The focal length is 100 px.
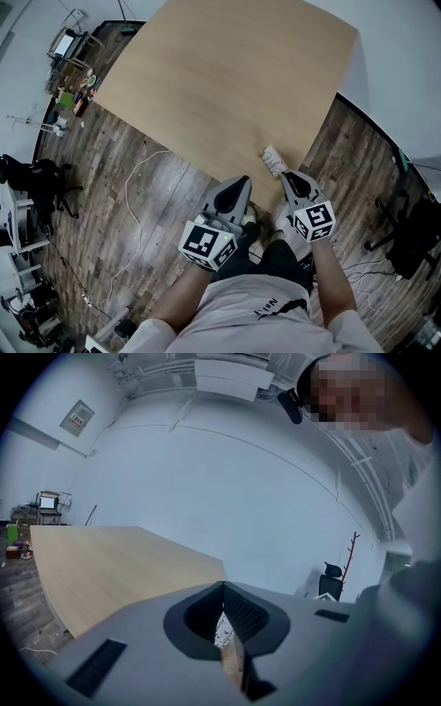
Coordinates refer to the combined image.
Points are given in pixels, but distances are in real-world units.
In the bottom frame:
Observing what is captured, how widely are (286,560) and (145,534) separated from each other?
146.9 centimetres

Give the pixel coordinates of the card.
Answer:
(222, 629)

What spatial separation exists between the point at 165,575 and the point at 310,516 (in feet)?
4.96

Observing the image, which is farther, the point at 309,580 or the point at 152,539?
the point at 309,580

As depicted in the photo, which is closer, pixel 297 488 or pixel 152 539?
pixel 152 539

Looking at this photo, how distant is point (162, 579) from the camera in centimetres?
38.4

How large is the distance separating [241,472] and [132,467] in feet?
4.28

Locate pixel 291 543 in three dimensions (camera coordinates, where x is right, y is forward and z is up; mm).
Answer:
(797, 1031, -158)

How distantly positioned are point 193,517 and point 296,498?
1.16 meters

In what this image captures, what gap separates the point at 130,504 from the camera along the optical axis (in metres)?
0.96

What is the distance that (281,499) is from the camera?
1.01 meters

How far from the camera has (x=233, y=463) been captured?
980mm

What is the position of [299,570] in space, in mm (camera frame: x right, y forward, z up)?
(963, 1050, -503)

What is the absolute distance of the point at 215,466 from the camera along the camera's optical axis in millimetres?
976

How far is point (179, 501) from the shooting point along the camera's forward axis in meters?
0.98

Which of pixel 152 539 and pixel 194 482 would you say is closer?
pixel 152 539

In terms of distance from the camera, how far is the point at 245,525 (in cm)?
100.7

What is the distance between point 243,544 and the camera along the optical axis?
3.329 ft
